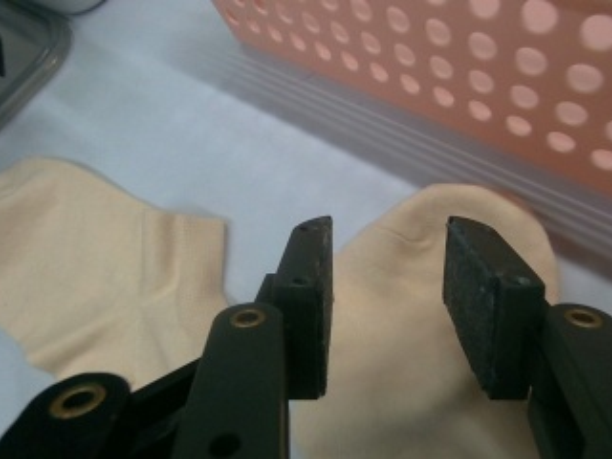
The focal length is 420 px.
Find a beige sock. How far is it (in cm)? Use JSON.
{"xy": [85, 268], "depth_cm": 19.1}
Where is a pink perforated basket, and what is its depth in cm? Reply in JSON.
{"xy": [603, 88], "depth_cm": 11.1}
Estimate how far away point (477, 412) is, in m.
0.130
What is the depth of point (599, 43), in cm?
10.1
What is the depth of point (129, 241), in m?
0.192
